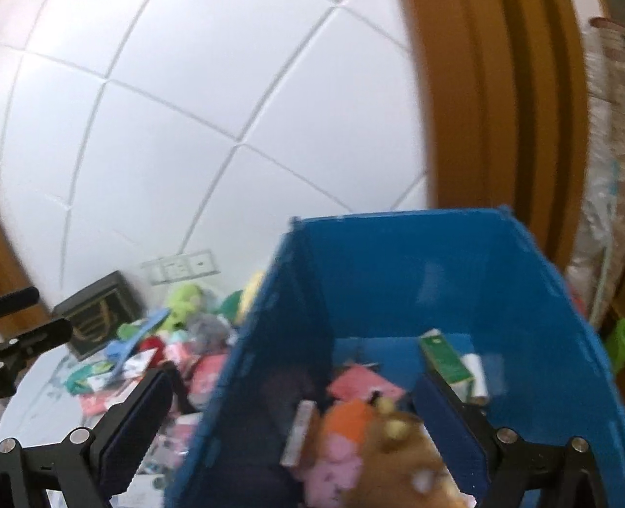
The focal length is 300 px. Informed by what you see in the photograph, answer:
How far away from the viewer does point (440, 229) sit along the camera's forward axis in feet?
1.699

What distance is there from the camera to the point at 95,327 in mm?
736

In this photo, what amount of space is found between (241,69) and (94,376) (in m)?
0.780

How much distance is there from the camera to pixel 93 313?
0.724m

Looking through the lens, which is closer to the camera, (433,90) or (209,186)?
(433,90)

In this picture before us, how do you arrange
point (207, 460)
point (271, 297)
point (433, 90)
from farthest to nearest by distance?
point (433, 90) > point (271, 297) > point (207, 460)

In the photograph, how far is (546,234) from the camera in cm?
64.0

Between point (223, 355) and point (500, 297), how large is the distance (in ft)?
1.879

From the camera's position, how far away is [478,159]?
1.925 feet

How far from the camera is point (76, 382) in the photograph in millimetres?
480

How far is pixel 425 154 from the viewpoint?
70.4 centimetres

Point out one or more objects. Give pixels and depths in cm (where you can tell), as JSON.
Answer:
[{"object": "pink plush", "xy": [334, 467], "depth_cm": 30.3}, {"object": "green box", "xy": [444, 356], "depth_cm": 49.2}, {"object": "brown plush", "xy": [402, 473]}]

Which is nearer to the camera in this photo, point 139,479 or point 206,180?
point 139,479

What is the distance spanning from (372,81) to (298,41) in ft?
0.636

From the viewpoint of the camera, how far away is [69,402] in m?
0.583

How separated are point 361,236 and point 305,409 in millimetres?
319

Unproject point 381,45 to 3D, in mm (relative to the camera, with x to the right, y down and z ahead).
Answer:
(167, -490, 568)

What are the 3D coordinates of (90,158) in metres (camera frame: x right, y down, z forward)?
(-0.626, -0.295, 0.659)
